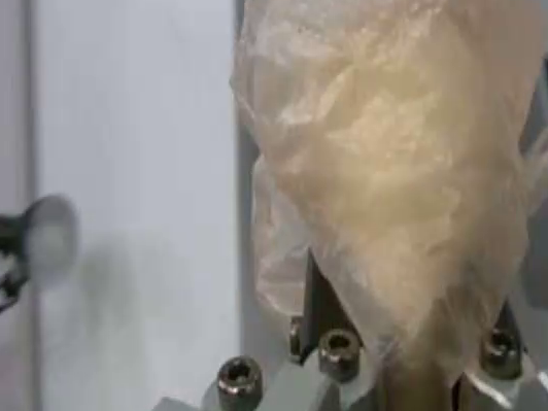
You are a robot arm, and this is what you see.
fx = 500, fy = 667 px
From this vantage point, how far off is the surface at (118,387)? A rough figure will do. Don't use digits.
Forty-one inches.
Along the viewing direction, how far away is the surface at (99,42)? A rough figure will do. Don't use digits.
Forty-one inches.
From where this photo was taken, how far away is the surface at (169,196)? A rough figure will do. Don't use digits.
Thirty-eight inches.
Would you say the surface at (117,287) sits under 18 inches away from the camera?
Nope.
